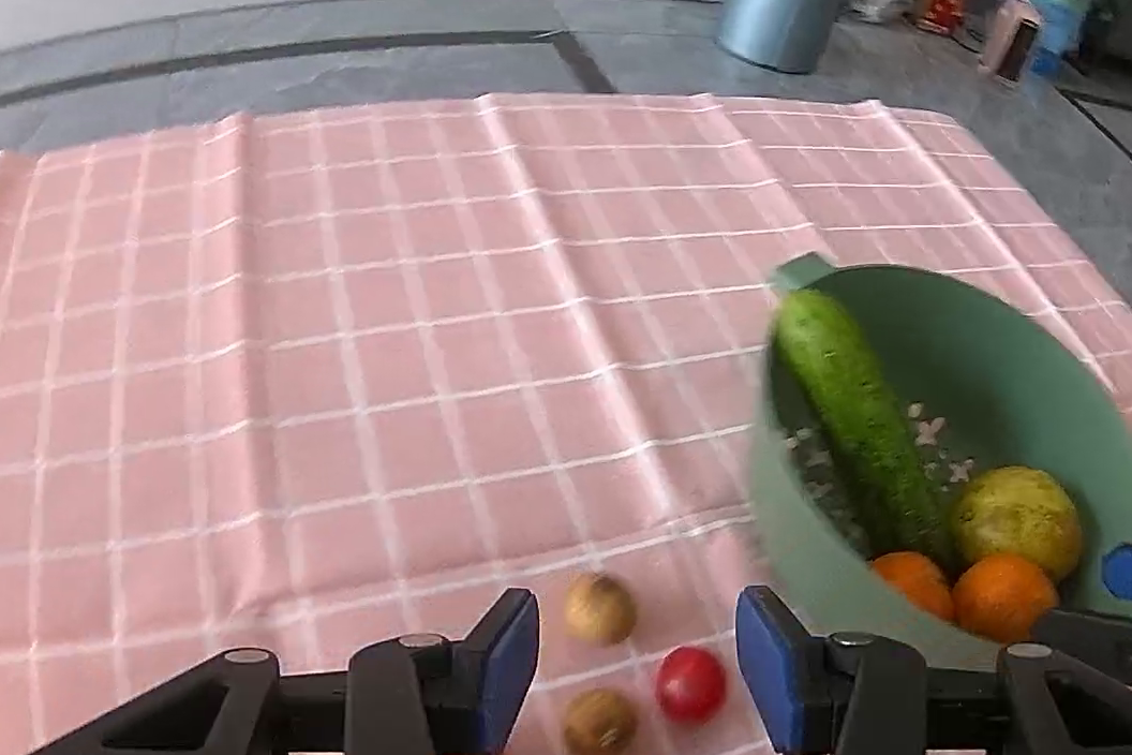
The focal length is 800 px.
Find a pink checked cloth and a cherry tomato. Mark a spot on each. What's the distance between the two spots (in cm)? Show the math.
Pink checked cloth: at (311, 341), depth ≈ 35.4 cm
Cherry tomato: at (691, 685), depth ≈ 27.4 cm
Difference in the image plane ≈ 21.7 cm
Depth difference = 35.4 − 27.4 = 8.0 cm
Total distance = √(difference in the image plane² + depth difference²) = √(21.7² + 8.0²) = 23.1 cm
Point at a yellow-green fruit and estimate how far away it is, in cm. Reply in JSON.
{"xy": [1018, 524], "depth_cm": 30.7}
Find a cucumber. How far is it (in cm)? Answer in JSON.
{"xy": [859, 427], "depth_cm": 29.5}
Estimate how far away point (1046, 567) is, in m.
0.30
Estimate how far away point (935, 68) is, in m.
1.84
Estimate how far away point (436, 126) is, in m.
0.48
